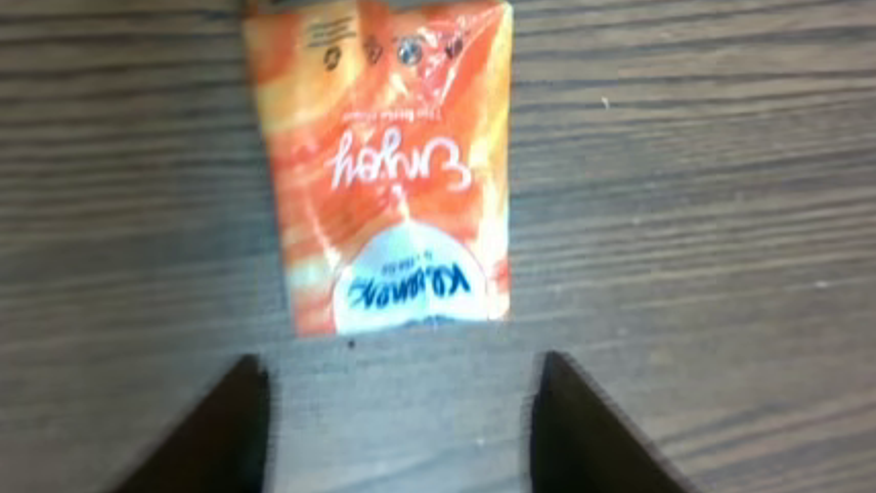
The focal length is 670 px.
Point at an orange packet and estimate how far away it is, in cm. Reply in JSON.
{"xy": [377, 50], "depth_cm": 12.2}
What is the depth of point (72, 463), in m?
0.195
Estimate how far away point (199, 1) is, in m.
0.142
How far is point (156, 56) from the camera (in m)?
0.146
